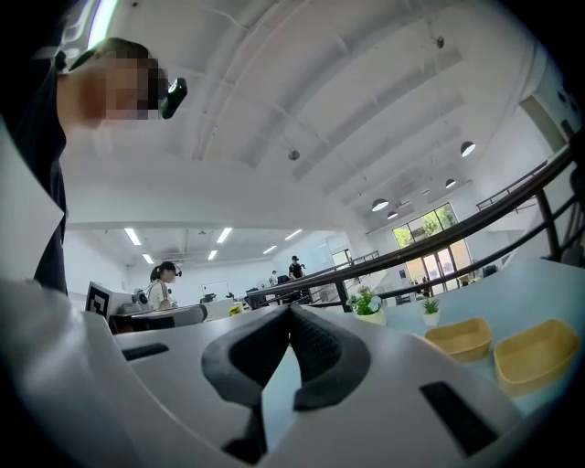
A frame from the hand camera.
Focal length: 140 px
### What's the distance between point 292,251 and point 357,145 in m? Number only.
4.69

### Is it the case that point 292,251 is closer to the camera than point 290,150? (yes/no)
no

### camera distance: point 218,186 less than point 357,145? (yes/no)
yes

### distance point 398,125 and point 319,278
In m, please. Number only.
4.36

### Range to point 398,125 in m? Number only.
2.46

